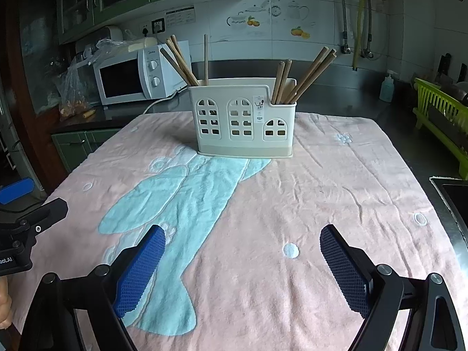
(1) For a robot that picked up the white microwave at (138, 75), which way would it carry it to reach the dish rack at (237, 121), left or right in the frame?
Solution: right
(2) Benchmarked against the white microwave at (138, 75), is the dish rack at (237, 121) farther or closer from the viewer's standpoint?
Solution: closer
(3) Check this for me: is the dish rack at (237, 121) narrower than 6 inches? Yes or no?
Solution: no
